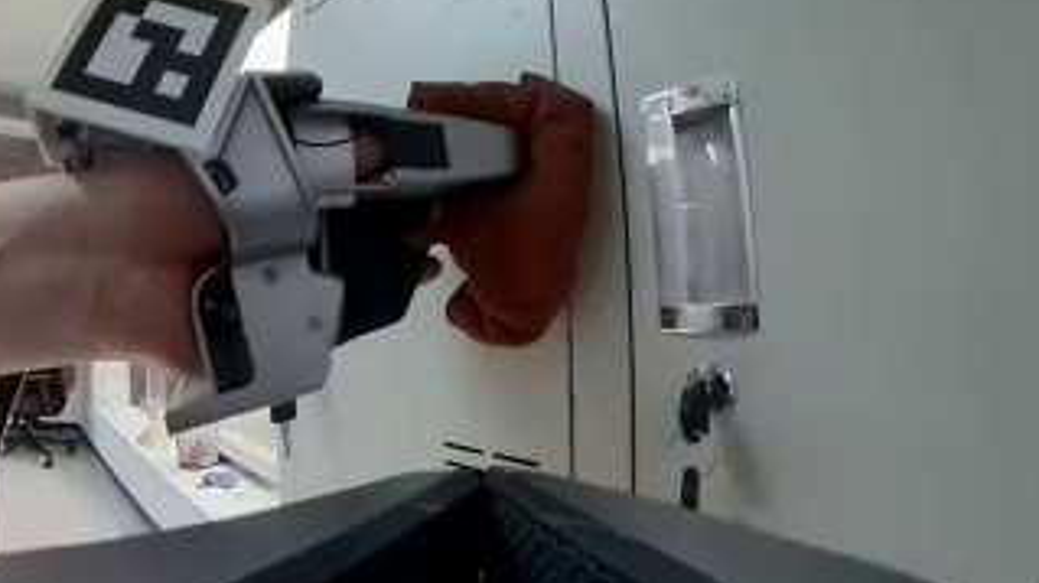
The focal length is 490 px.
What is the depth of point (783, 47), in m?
0.183
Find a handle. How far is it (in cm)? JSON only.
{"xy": [695, 213], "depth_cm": 20.5}
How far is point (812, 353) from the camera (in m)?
0.170
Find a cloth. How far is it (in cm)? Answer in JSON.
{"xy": [512, 219], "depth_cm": 20.9}
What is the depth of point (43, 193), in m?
0.131
